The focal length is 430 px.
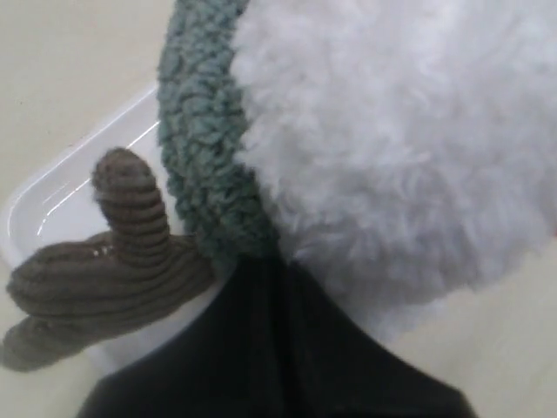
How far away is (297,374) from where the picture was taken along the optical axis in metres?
0.063

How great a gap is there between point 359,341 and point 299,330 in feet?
0.035

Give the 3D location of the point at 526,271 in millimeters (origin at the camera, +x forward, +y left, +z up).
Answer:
(245, -141, -46)

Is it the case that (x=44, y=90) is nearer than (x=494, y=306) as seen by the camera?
No

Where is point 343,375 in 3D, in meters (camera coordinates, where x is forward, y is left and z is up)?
(0.060, -0.009, -0.026)

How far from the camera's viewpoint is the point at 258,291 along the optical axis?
9.2 centimetres

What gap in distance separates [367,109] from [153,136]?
7.16 inches

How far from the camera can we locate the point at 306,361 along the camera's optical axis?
0.213ft

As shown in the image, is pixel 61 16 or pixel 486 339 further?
pixel 61 16

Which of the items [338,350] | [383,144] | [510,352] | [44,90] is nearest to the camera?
[338,350]

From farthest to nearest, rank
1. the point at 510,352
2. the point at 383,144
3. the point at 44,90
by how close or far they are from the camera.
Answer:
the point at 44,90
the point at 510,352
the point at 383,144

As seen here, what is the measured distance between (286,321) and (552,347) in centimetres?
21.8

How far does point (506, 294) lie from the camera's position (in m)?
0.240

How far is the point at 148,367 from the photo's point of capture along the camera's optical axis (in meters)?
0.060

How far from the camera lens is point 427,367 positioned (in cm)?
22.4

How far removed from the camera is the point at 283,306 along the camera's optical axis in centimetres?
9.3

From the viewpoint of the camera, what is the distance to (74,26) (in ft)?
0.903

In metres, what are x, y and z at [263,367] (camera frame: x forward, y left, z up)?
(0.061, 0.002, -0.025)

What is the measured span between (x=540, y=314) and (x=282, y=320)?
209 millimetres

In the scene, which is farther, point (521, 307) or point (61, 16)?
point (61, 16)

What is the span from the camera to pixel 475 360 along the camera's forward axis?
0.229m

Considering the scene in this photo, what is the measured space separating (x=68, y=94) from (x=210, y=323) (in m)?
0.230
